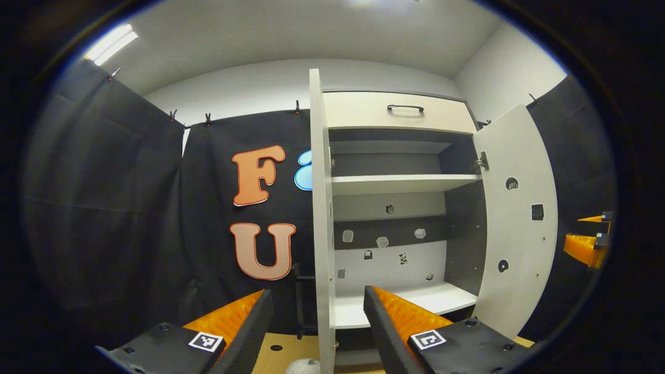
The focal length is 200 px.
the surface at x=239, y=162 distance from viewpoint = 78 cm.
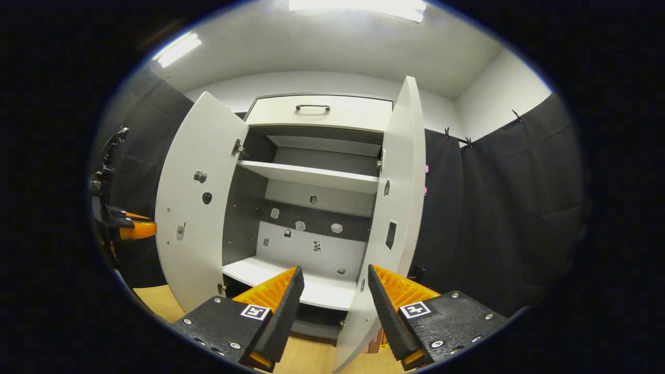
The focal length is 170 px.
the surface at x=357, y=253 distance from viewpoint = 69 cm.
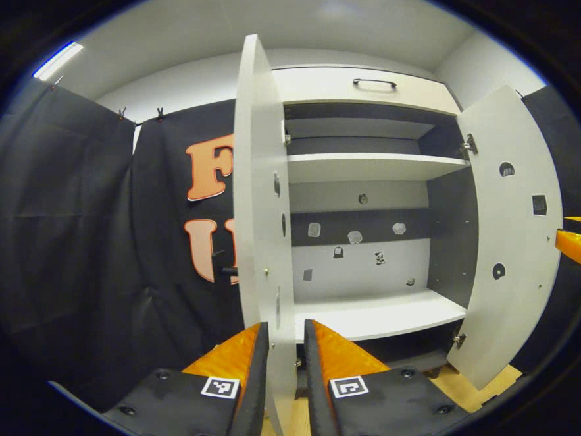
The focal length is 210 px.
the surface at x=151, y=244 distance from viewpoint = 73 cm.
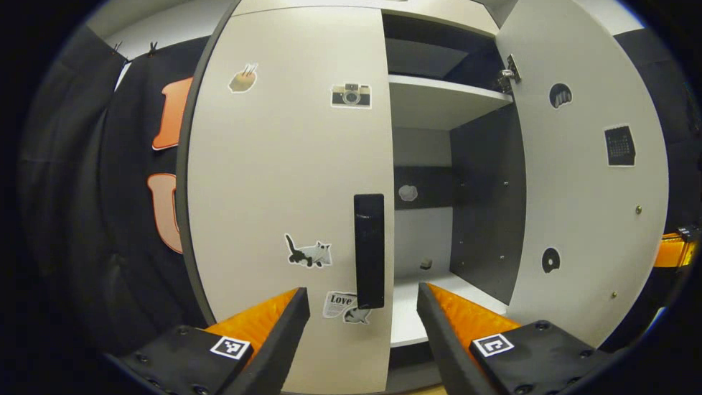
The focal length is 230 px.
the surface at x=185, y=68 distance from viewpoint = 59 cm.
